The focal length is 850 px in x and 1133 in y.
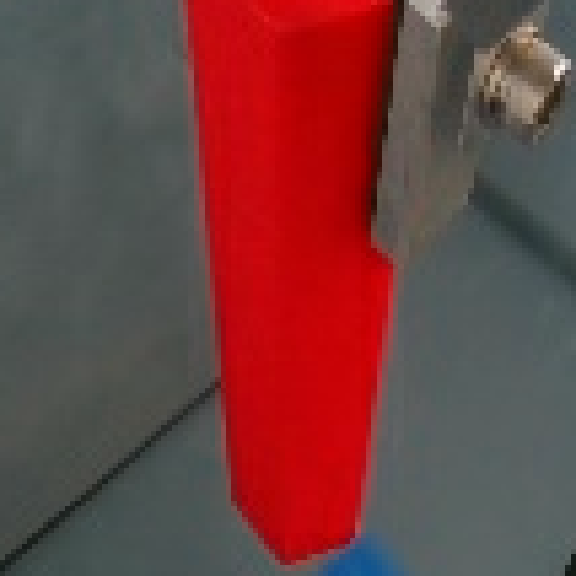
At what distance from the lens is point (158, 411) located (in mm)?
496

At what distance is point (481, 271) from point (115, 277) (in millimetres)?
280

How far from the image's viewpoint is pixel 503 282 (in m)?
0.62

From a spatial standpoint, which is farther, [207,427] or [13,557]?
[207,427]

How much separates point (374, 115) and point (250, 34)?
2.2 centimetres

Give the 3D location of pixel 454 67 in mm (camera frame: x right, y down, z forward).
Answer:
(21, -21, 108)

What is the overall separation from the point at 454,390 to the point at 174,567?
20.7cm

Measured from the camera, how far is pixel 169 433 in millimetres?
503

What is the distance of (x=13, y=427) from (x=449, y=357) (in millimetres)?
286

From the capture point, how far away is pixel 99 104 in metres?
0.48

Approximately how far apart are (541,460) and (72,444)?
0.934ft

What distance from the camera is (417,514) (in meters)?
0.49

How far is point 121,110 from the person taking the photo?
48.9cm

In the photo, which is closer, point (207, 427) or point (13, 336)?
point (13, 336)

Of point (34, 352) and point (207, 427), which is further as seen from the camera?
point (207, 427)

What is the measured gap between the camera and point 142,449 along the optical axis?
0.49 meters

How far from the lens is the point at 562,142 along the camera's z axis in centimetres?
64.6

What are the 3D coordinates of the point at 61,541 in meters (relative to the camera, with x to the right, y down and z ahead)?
(-0.123, 0.103, 0.453)

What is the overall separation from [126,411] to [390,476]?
0.521ft

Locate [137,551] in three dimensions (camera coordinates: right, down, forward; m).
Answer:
(-0.082, 0.108, 0.456)

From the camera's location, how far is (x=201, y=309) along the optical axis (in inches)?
20.34
